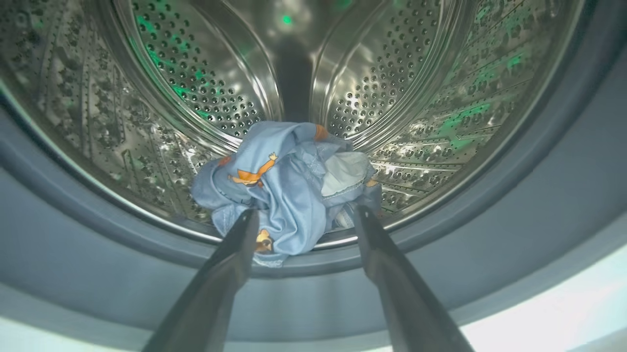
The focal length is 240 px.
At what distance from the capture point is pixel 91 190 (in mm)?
153

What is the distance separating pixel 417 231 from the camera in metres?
0.198

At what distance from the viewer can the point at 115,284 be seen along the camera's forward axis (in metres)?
0.137

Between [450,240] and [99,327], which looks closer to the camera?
[99,327]

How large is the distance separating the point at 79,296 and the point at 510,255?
0.239m

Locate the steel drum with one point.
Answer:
[196,88]

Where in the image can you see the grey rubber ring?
(97,235)

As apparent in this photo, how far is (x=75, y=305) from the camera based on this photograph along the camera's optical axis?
0.114 m

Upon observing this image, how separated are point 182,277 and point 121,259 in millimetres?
42

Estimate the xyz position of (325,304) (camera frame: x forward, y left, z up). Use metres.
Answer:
(0.185, -0.009, -0.105)

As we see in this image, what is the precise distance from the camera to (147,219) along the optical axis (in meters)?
0.182

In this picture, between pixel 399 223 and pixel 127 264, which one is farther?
pixel 399 223

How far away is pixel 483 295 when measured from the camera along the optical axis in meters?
0.137

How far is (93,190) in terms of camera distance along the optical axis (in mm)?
155

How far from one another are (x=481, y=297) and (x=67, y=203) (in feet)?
0.827

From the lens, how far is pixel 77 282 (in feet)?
0.395

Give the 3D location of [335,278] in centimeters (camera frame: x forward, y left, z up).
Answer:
(20.0, -1.8, -9.2)

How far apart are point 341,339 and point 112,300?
146 mm
